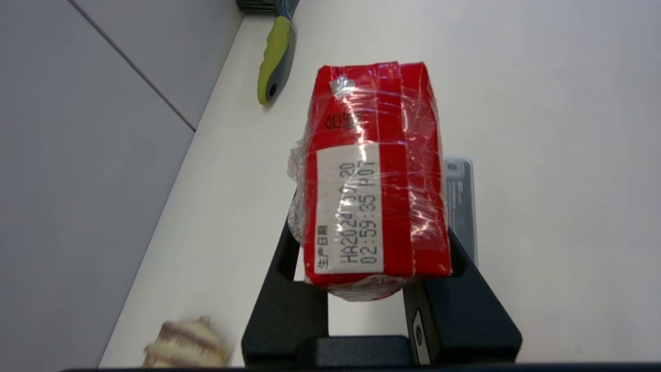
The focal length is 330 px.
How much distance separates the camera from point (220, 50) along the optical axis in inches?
16.63

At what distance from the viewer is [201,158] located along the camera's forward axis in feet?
1.235

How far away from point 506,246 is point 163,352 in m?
0.282

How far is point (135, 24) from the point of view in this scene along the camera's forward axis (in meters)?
0.300

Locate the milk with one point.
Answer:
(374, 176)

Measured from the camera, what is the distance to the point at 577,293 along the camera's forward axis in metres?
0.249

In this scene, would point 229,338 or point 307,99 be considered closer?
point 229,338

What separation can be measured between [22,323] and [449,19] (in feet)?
1.596

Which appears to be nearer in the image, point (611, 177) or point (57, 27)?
point (57, 27)

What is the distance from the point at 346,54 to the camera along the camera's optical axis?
0.397 m

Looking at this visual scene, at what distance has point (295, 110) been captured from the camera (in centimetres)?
37.8

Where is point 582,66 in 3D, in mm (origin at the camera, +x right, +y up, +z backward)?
(244, 122, -326)

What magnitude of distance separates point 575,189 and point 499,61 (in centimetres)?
15.5

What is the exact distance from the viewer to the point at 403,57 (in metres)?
0.376

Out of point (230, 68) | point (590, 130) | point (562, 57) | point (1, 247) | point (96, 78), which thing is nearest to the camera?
point (1, 247)

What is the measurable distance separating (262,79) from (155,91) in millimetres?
108

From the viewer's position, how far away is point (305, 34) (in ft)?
1.401

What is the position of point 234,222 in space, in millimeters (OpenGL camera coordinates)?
(-101, -32, -334)
